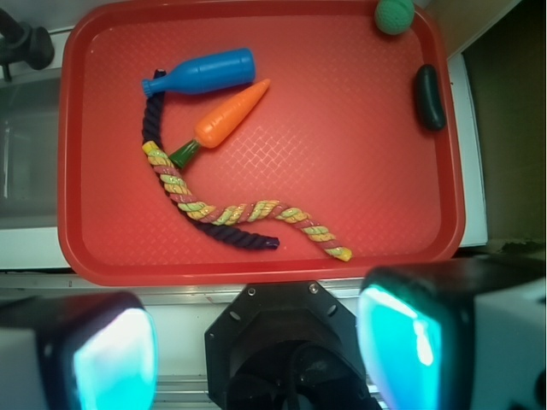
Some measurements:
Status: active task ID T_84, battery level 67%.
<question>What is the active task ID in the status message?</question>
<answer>The active task ID is T_84.</answer>
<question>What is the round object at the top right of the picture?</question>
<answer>A green textured ball</answer>
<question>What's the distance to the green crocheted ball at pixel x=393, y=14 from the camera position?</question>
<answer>approximately 268 mm</answer>
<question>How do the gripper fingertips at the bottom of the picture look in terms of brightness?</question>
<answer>Very bright, glowing cyan</answer>
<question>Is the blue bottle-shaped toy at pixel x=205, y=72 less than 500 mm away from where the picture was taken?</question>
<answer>yes</answer>
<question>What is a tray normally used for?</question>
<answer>Holding or carrying things</answer>
